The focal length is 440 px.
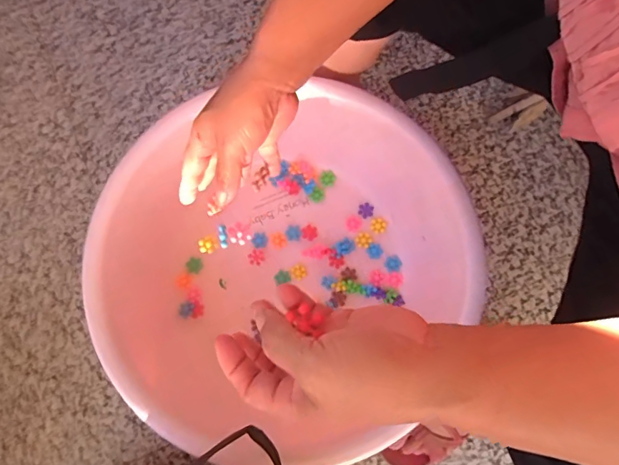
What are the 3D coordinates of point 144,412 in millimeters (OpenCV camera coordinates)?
(-195, 212, 523)

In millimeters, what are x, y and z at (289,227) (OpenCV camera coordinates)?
(-32, -9, 722)

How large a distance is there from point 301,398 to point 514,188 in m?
0.647

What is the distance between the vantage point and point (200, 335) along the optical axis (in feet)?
2.174

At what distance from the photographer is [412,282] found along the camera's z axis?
2.305 ft

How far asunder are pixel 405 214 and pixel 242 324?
31.4 cm

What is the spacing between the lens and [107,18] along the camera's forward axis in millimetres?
793

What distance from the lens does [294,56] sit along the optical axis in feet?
1.069

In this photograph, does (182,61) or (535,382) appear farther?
(182,61)

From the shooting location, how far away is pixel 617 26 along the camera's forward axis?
0.242 metres

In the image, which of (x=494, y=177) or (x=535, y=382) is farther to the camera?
(x=494, y=177)

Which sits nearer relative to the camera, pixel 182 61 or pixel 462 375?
pixel 462 375

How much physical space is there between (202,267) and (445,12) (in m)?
0.499

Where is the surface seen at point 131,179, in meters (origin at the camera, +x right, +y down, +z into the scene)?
(-0.230, -0.068, 0.573)

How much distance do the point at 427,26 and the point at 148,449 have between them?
681mm

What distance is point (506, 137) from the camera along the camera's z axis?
76.6 cm

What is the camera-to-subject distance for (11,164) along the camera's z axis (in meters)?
0.740

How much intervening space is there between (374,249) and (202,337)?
0.985 feet

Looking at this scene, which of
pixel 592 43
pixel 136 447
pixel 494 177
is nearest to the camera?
pixel 592 43

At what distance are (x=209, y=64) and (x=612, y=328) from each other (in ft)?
2.344

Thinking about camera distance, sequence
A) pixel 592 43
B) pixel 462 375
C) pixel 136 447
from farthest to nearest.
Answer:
pixel 136 447
pixel 592 43
pixel 462 375

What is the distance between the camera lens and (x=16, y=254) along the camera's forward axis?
0.714 meters

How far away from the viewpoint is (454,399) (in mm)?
214
